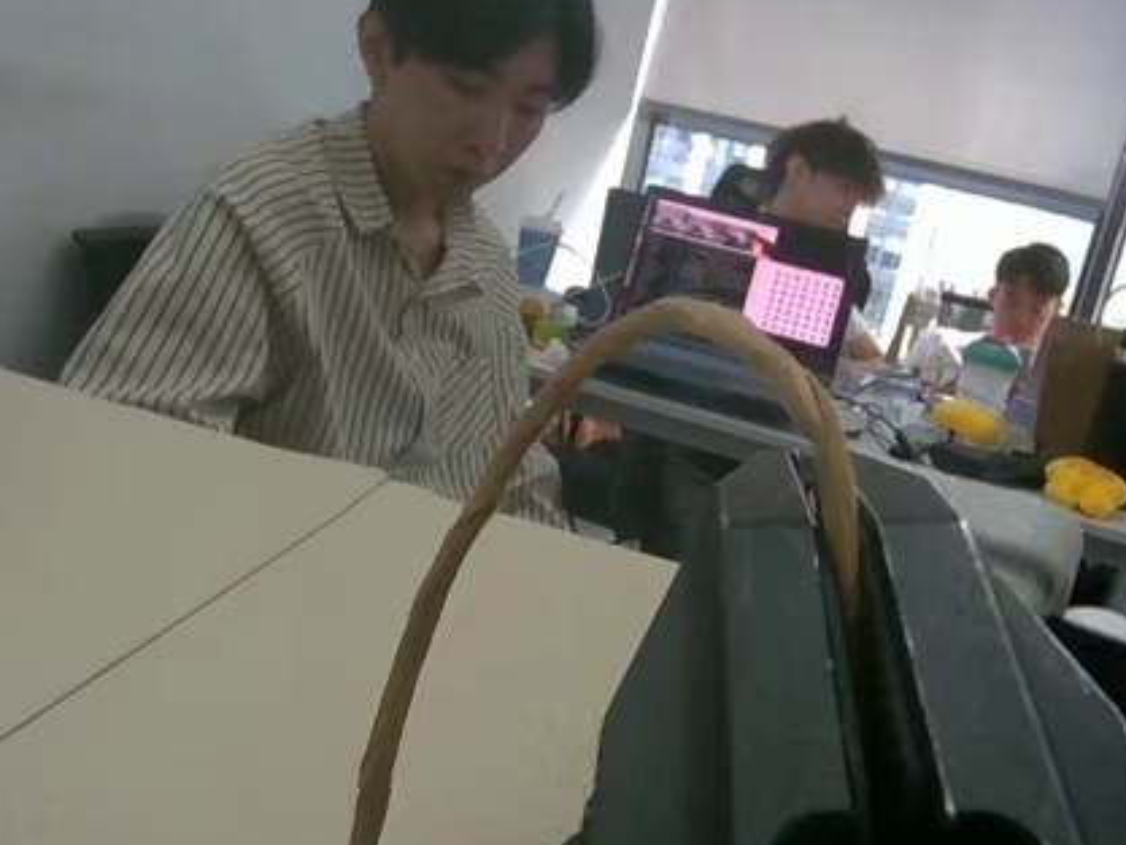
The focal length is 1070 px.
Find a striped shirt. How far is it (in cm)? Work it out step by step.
Pixel: (274, 319)
Edge pixels: (159, 234), (525, 339)
Span in the image = sqrt((525 - 159)**2 + (339 - 234)**2) = 381 px
Physical span ~ 36.1 cm
Depth = focal length * physical span / span in the image = 1070 * 36.1 / 381 = 101.4 cm
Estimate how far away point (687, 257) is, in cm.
148.7
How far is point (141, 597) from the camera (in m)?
0.495
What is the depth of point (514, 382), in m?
1.127
